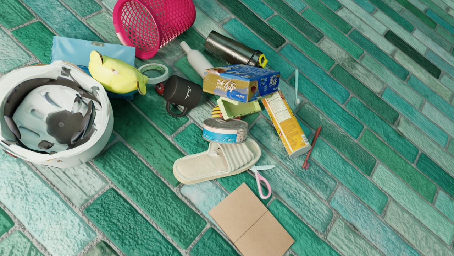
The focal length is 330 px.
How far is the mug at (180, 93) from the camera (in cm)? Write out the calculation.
Edges: (186, 79), (172, 115)
Actual span parallel to the image plane ≈ 11.4 cm
Span in the image = sqrt((186 - 172)^2 + (115 - 79)^2) = 39 px
Distance from the camera = focal length * actual span / span in the image = 330 * 11.4 / 39 = 96.5 cm
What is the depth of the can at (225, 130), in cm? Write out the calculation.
Edges: (202, 128), (247, 132)
Actual span parallel to the image plane ≈ 12.8 cm
Span in the image = sqrt((247 - 202)^2 + (132 - 128)^2) = 45 px
Distance from the camera = focal length * actual span / span in the image = 330 * 12.8 / 45 = 93.9 cm
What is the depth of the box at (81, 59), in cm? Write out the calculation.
Edges: (51, 54), (134, 65)
Actual span parallel to the image plane ≈ 24.4 cm
Span in the image = sqrt((134 - 51)^2 + (65 - 54)^2) = 84 px
Distance from the camera = focal length * actual span / span in the image = 330 * 24.4 / 84 = 95.9 cm
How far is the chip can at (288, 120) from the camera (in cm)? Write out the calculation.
Edges: (271, 96), (302, 154)
Actual span parallel to the image plane ≈ 21.3 cm
Span in the image = sqrt((302 - 271)^2 + (154 - 96)^2) = 66 px
Distance from the camera = focal length * actual span / span in the image = 330 * 21.3 / 66 = 106.5 cm
